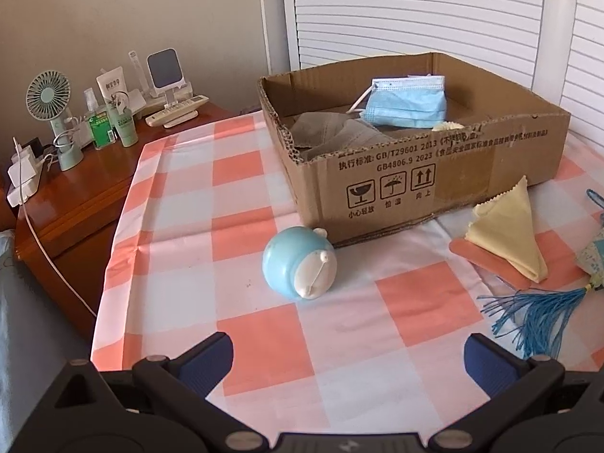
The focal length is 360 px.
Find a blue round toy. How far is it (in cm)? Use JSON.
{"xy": [298, 259], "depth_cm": 20.5}
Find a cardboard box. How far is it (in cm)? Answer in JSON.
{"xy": [377, 190], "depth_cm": 24.2}
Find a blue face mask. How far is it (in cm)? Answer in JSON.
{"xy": [412, 102], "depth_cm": 35.5}
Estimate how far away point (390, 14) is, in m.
0.625
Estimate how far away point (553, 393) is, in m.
0.078
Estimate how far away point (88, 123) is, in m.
0.537
